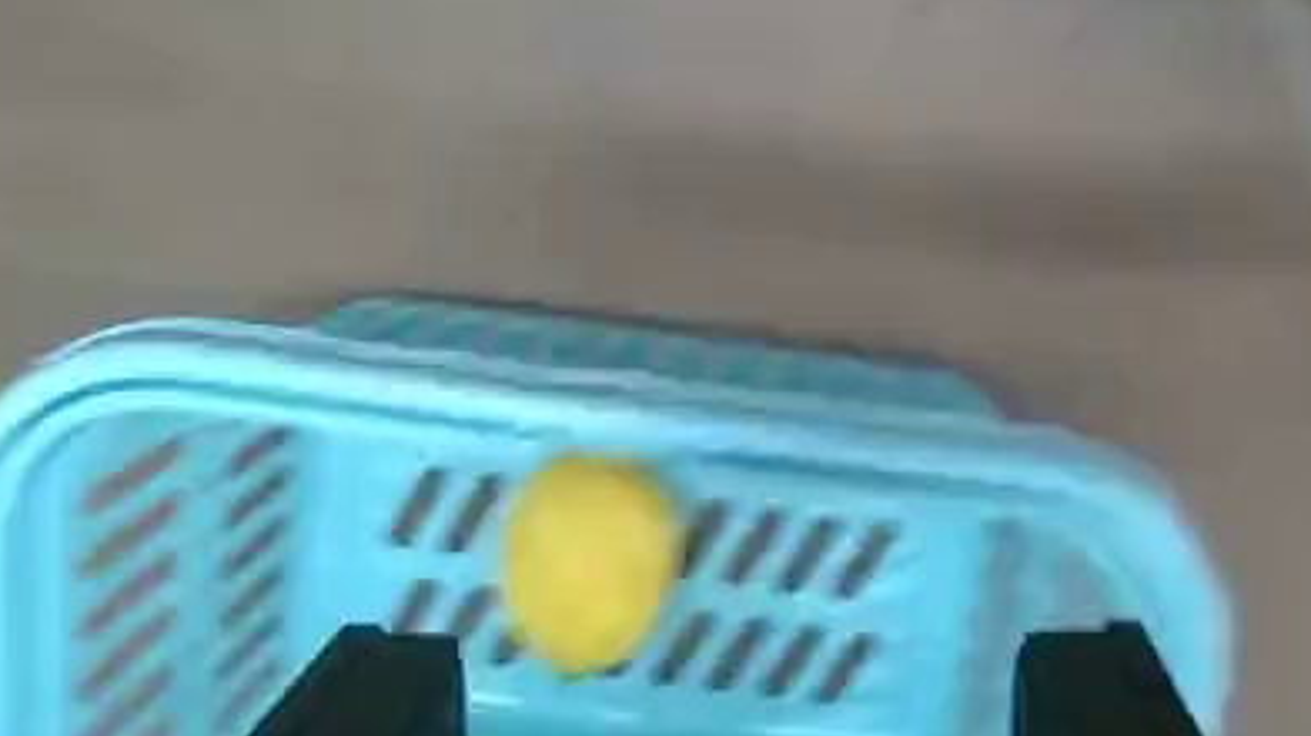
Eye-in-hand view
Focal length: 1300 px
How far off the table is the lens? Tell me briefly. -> The lens's height over the table is 47.4 cm.
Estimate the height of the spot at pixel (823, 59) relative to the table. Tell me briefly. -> Measured up from the table, the spot at pixel (823, 59) is at 0.0 cm.
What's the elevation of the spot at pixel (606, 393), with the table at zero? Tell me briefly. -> The spot at pixel (606, 393) is 17.1 cm above the table.
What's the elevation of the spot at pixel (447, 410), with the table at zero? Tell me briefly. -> Measured up from the table, the spot at pixel (447, 410) is at 17.8 cm.
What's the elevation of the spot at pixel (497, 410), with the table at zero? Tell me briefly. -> Relative to the table, the height of the spot at pixel (497, 410) is 17.7 cm.
